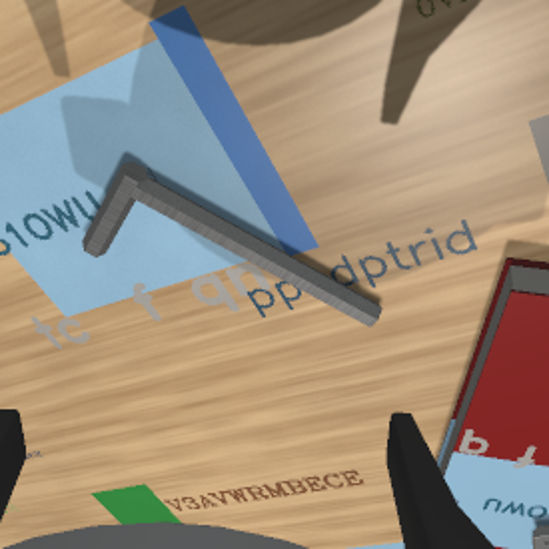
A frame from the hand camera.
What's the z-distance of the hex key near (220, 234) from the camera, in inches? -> 8.4
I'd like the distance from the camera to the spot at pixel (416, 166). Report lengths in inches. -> 7.9
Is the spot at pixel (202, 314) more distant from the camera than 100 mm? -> Yep.
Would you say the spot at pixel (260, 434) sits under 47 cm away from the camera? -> Yep.
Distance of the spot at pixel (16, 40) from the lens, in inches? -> 7.5
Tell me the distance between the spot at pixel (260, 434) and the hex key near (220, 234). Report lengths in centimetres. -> 10.1
